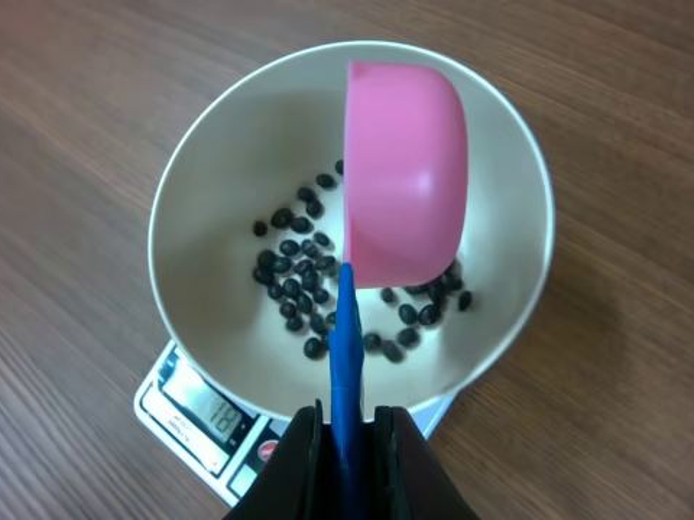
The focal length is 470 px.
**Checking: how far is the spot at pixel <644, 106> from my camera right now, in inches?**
around 11.1 inches

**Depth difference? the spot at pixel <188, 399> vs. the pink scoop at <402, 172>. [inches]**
around 5.6 inches

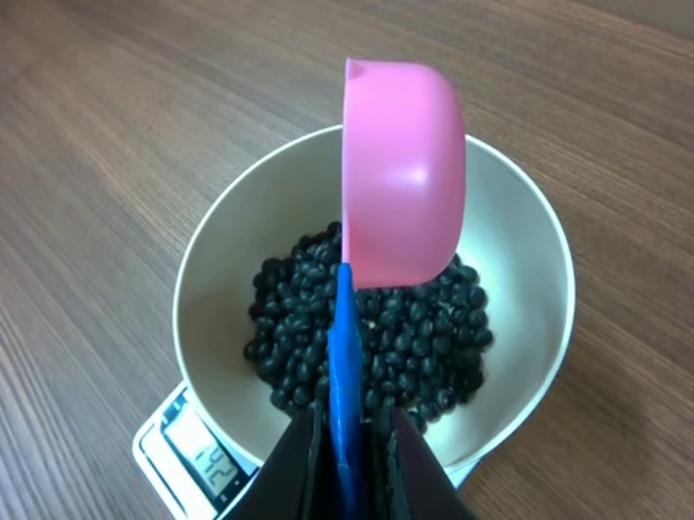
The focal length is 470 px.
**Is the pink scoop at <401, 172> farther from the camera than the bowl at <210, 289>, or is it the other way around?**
the bowl

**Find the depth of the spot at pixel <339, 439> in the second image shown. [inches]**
around 3.1 inches

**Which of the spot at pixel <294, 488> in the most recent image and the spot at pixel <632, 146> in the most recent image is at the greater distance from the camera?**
the spot at pixel <632, 146> in the most recent image

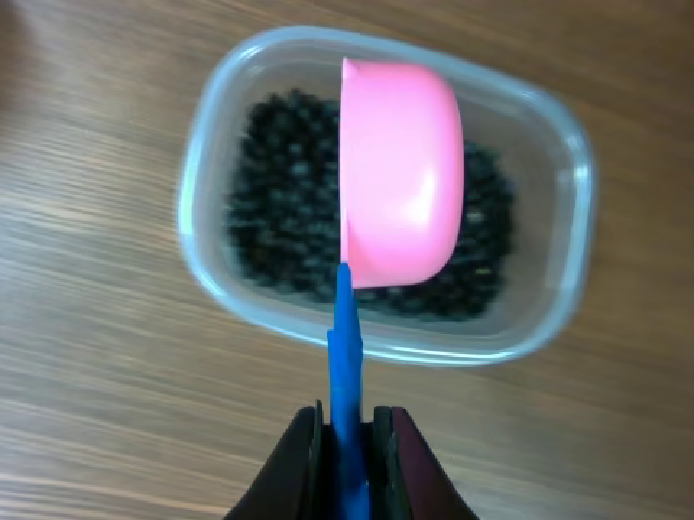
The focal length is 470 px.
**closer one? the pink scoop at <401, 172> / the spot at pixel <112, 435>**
the pink scoop at <401, 172>

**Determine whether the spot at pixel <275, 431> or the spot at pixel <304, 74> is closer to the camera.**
the spot at pixel <304, 74>

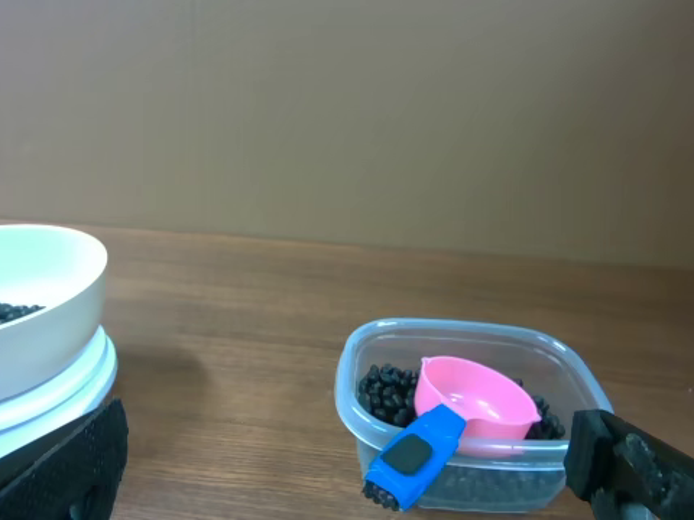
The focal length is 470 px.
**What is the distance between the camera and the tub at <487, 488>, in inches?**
around 10.0 inches

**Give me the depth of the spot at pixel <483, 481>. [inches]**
around 9.8 inches

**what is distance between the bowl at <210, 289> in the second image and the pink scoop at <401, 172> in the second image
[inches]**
around 5.3 inches

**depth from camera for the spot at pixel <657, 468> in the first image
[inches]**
around 9.0 inches

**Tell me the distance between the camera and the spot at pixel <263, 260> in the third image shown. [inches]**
around 8.2 inches

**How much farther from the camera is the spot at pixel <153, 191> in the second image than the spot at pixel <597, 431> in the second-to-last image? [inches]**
4.7 inches

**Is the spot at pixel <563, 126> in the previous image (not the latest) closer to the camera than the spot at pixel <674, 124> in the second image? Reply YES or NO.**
YES

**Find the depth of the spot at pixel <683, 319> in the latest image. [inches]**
around 19.9 inches

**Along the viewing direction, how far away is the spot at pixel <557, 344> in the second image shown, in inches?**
around 6.7 inches

